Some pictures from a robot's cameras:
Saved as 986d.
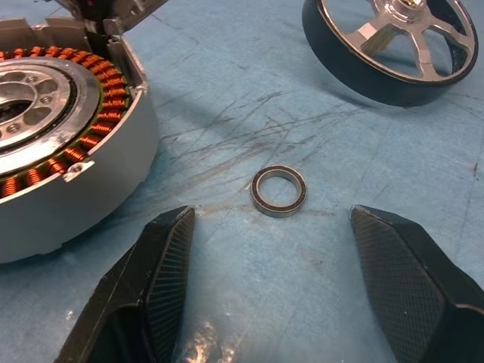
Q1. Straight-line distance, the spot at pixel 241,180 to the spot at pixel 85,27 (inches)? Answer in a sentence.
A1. The vector from the spot at pixel 241,180 to the spot at pixel 85,27 has a length of 3.4 in.

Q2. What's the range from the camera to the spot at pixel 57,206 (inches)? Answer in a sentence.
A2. The camera's distance to the spot at pixel 57,206 comes out to 3.1 in.

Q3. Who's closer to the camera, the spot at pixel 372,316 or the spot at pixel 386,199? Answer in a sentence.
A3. Checking the spot at pixel 372,316 against the spot at pixel 386,199, the one with less depth is the spot at pixel 372,316.

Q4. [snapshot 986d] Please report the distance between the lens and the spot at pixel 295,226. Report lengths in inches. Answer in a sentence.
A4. The spot at pixel 295,226 is at a depth of 4.3 in.

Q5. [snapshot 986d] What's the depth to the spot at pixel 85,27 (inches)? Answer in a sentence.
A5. The spot at pixel 85,27 appears at a camera distance of 4.6 in.

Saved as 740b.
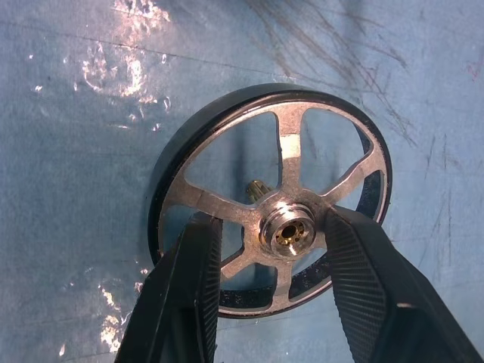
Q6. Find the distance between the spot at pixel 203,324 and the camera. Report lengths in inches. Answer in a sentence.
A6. The spot at pixel 203,324 has a depth from the camera of 2.4 in.

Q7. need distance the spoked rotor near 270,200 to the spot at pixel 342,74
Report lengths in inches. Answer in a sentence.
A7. Taking depth into account, the spoked rotor near 270,200 and the spot at pixel 342,74 are 3.3 in apart.

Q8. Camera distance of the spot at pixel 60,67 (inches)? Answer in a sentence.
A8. The distance between the lens and the spot at pixel 60,67 is 3.8 in.

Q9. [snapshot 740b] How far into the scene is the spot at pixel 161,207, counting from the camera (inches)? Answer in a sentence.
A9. Relative to the camera, the spot at pixel 161,207 sits at a depth of 3.3 in.

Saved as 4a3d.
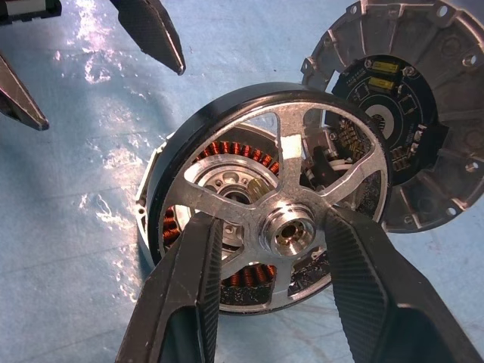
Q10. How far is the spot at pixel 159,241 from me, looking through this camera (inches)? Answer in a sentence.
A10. The spot at pixel 159,241 has a depth from the camera of 3.5 in.

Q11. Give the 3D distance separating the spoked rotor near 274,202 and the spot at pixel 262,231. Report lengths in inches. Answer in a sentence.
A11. The real-world distance between the spoked rotor near 274,202 and the spot at pixel 262,231 is approximately 0.4 in.

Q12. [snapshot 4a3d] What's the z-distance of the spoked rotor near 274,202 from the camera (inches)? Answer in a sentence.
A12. The spoked rotor near 274,202 appears at a camera distance of 3.5 in.

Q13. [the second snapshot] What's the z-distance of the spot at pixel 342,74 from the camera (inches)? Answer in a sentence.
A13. The camera sees the spot at pixel 342,74 at a depth of 5.5 in.

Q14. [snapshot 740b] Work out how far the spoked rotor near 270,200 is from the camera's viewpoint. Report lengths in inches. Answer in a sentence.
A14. The camera is separated from the spoked rotor near 270,200 by 3.5 in.

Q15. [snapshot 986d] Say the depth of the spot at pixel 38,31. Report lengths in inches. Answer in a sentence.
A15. The camera is separated from the spot at pixel 38,31 by 4.8 in.

